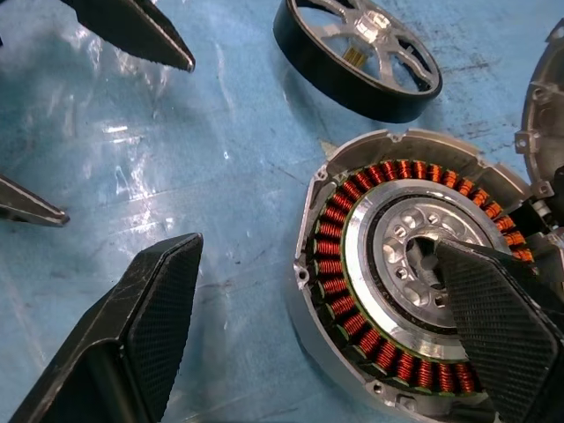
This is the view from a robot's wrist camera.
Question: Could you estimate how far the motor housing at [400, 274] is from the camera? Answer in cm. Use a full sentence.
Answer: From the lens, the motor housing at [400, 274] is about 10.8 centimetres away.

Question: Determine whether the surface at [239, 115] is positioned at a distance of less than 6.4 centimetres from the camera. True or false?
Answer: false

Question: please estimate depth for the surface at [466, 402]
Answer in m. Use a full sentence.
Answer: Measured from the camera, the surface at [466, 402] is 0.095 metres away.

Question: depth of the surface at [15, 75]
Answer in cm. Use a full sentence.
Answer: The estimated depth of the surface at [15, 75] from the camera is 14.5 centimetres.

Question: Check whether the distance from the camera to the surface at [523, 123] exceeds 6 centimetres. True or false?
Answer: true

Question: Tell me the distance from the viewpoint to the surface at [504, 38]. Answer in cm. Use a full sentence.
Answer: The depth of the surface at [504, 38] is 23.7 centimetres.

